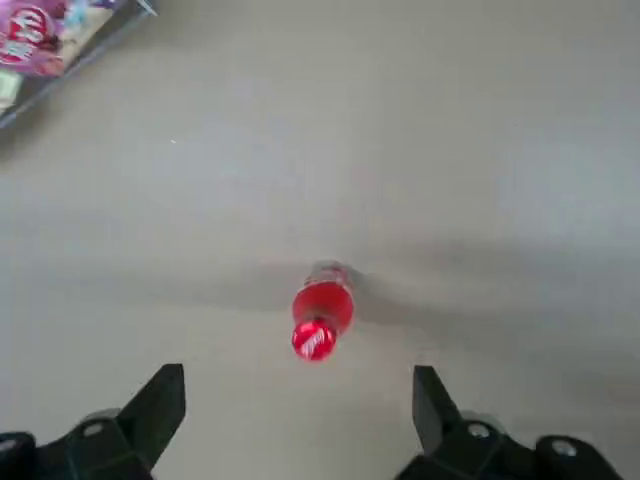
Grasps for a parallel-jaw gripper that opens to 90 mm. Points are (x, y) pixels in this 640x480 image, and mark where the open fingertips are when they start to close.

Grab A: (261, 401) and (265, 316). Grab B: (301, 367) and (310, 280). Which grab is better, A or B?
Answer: B

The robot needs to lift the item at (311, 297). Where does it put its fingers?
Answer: [[282, 307], [354, 327]]

